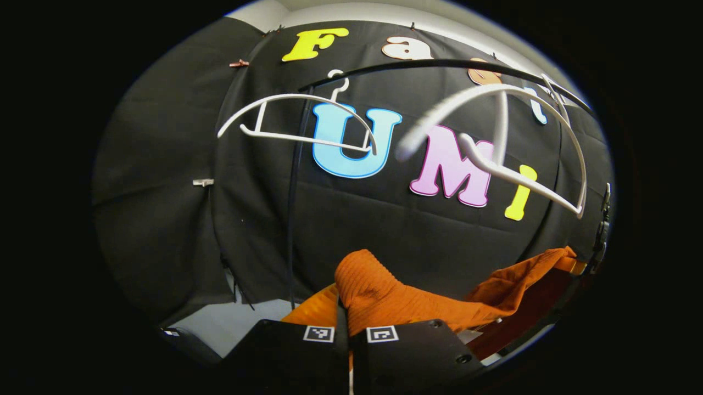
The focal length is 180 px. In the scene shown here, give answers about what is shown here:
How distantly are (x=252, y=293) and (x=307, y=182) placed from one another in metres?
0.901

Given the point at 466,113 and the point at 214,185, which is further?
the point at 214,185

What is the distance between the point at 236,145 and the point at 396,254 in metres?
0.942

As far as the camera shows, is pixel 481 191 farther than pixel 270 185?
No

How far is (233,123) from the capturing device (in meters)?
0.664

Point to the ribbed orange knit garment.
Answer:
[384, 296]

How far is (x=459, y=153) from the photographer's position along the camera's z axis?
1.744ft

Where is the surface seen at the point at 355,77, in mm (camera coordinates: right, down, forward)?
(19, -556, 539)

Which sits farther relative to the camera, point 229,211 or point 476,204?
point 229,211

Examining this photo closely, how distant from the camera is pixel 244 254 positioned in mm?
824

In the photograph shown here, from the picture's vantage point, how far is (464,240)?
1.978 ft

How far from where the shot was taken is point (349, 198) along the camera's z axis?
25.50 inches

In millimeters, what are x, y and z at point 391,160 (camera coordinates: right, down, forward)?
(141, -158, 586)

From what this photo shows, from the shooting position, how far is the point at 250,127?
0.663 m

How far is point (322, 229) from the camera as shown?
713mm

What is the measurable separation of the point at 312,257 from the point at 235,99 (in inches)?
40.22

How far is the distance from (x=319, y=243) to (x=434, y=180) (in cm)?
55.0

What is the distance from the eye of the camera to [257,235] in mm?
848

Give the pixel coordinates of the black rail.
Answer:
(439,63)
